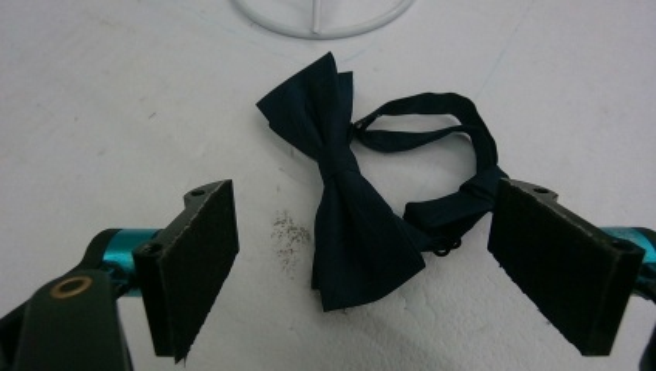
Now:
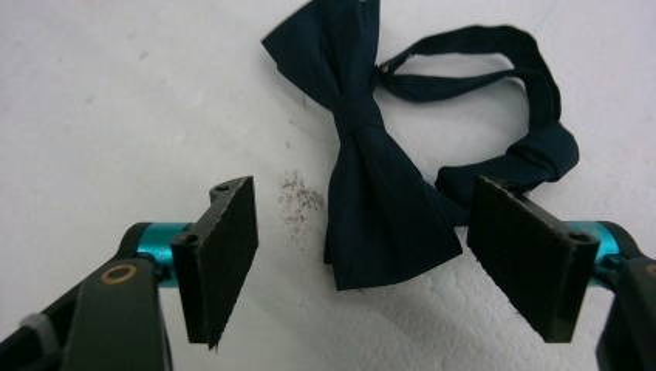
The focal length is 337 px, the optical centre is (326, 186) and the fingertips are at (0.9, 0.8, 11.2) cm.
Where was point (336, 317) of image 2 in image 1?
[323, 338]
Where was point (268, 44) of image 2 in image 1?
[262, 105]
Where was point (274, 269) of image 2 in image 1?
[268, 297]
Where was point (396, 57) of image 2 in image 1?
[368, 117]
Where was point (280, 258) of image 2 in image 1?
[273, 287]
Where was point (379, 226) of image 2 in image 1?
[358, 253]
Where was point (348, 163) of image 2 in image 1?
[331, 200]
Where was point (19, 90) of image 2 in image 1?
[36, 145]
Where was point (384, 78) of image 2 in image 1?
[358, 133]
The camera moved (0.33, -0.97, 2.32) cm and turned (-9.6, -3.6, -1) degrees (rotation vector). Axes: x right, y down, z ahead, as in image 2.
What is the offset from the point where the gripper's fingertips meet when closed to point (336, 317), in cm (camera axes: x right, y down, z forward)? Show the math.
Match in image 1: (323, 338)
Lens distortion: small
Corrected for the turn = (323, 338) rotated by (9.6, 3.6, 1) degrees = (342, 274)
Disparity in y = 274 - 317 = -43 px
Pixels from centre = 274 - 186 = 88 px
Depth = (focal length * move down - pixels from centre * move ahead) / disparity = (337 * (-0.97) - 88 * 2.32) / (-43) = (-326.89 - 204.16) / (-43) = -531.05 / (-43) = 12.3 cm
Right of the camera = (x - centre x) * depth / focal length = (336 - 326) * 12.3 / 337 = 0.4 cm
Down from the camera = (y - centre y) * depth / focal length = (317 - 186) * 12.3 / 337 = 4.8 cm
From the fingertips = (right, down, depth) - fingertips = (0.4, 4.8, 12.3) - (0.9, 0.8, 11.2) = (-0.5, 4.0, 1.1) cm
Between the fingers? no
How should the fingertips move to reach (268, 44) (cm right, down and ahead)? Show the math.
Match in image 1: (262, 105)
Lens distortion: small
Corrected for the turn = (262, 105) rotated by (9.6, 3.6, 1) degrees = (283, 42)
Disparity in x = 283 - 268 = 15 px
Pixels from centre = 283 - 326 = -43 px
Depth = (focal length * move right - pixels from centre * move ahead) / disparity = (337 * 0.33 - (-43) * 2.32) / 15 = (111.21 - (-99.76)) / 15 = 210.97 / 15 = 14.1 cm
Right of the camera = (x - centre x) * depth / focal length = (268 - 326) * 14.1 / 337 = -2.4 cm
Down from the camera = (y - centre y) * depth / focal length = (44 - 186) * 14.1 / 337 = -5.9 cm
From the fingertips = (right, down, depth) - fingertips = (-2.4, -5.9, 14.1) - (0.9, 0.8, 11.2) = (-3.3, -6.7, 2.9) cm
Between the fingers? no
